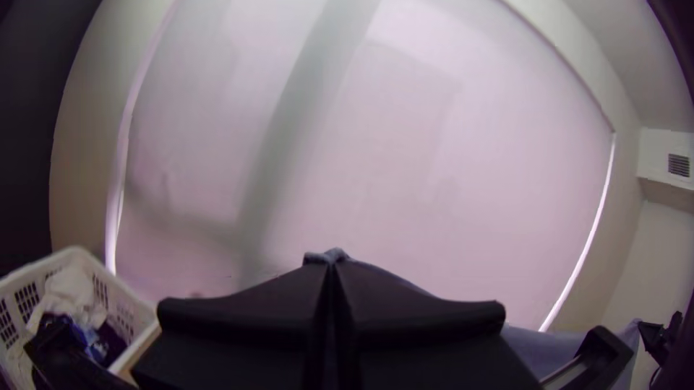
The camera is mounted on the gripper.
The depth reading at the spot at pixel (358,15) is 53.3 centimetres.
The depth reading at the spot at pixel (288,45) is 55.2 centimetres.
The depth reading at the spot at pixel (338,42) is 55.2 centimetres.
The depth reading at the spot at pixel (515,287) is 70.7 centimetres.
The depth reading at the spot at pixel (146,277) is 66.9 centimetres.
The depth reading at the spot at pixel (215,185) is 62.3 centimetres.
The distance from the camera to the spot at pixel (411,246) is 66.7 centimetres.
